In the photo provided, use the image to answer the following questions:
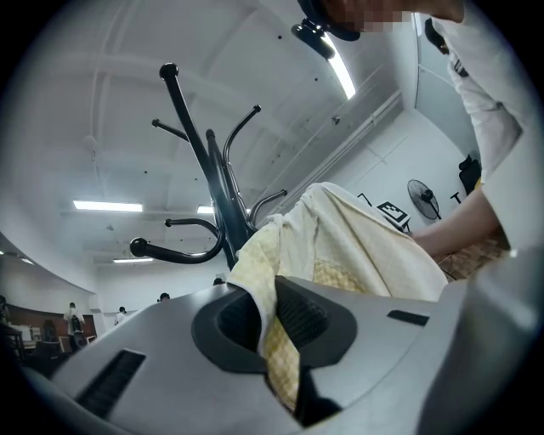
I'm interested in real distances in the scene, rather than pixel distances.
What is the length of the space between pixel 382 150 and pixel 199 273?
714.6cm

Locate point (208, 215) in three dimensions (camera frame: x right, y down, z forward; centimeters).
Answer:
(-186.9, 1.7, 358.8)

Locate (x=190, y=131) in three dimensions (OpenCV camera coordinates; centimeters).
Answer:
(-9.5, -9.8, 12.0)

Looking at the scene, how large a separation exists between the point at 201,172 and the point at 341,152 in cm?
305.9

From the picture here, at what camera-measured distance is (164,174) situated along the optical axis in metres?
2.093

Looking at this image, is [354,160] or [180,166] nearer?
[180,166]

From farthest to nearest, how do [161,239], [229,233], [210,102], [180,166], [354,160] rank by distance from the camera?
[161,239] > [354,160] > [180,166] > [210,102] > [229,233]

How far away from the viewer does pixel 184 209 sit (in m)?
3.006

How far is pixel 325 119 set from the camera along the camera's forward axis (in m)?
2.627

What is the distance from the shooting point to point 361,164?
8.212ft

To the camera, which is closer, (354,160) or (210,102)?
(210,102)

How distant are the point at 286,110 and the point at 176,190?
296.1 centimetres

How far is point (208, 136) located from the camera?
1.055 feet

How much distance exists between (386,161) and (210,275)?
6966 millimetres

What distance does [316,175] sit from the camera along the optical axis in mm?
2773

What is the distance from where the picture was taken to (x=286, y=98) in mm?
1996

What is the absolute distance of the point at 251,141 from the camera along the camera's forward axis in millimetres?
2528

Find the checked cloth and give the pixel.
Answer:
(357, 246)
